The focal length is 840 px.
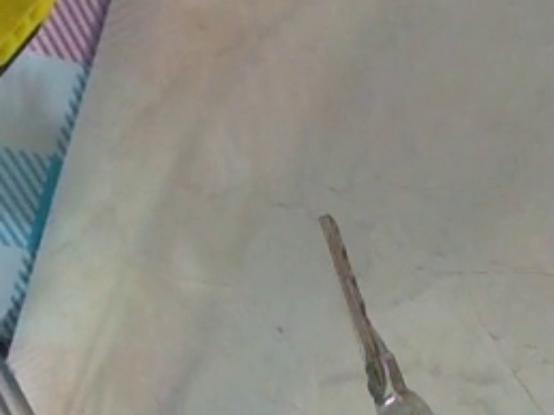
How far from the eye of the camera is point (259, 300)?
0.425 metres

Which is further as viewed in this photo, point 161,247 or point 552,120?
point 161,247

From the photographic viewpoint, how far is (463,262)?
1.006ft

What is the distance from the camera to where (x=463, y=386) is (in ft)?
0.970

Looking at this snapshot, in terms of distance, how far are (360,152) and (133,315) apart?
9.10 inches

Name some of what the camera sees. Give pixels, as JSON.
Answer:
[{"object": "key", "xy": [362, 313]}]

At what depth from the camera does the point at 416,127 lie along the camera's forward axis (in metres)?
0.345

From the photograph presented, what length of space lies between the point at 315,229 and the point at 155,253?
17.4 centimetres

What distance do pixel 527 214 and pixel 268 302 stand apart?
166mm

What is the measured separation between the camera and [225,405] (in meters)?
0.432

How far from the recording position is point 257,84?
0.467 meters

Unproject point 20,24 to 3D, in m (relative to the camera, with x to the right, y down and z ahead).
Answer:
(-0.114, -0.083, 0.401)

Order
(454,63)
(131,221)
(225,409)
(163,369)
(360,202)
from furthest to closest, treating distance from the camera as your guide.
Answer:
(131,221) > (163,369) > (225,409) > (360,202) > (454,63)

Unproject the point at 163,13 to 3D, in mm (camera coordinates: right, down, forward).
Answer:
(-78, -136, 604)

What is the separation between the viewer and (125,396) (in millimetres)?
536

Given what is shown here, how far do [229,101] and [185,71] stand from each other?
0.244ft

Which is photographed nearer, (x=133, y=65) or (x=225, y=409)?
(x=225, y=409)

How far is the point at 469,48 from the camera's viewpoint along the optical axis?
1.068 feet
